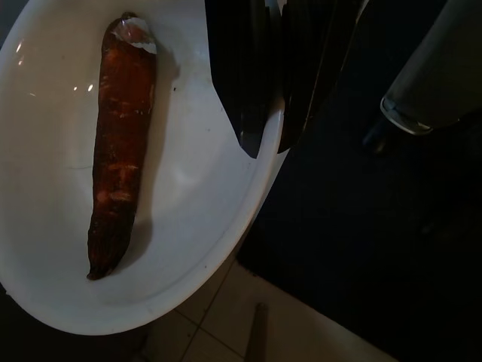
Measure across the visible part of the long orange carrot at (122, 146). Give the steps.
Actual size ~ 2.4 cm
Opposite edges: (95, 145), (146, 148)
Size in pixels = sqrt((146 - 95)**2 + (148 - 145)**2) = 51 px
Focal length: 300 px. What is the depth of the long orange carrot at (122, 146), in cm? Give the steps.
Distance = focal length * actual size / size in pixels = 300 * 2.4 / 51 = 14.1 cm
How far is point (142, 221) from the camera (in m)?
0.142
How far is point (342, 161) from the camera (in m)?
0.629
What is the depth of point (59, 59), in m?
0.156
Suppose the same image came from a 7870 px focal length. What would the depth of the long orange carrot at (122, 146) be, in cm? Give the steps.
Distance = focal length * actual size / size in pixels = 7870 * 2.4 / 51 = 370.4 cm
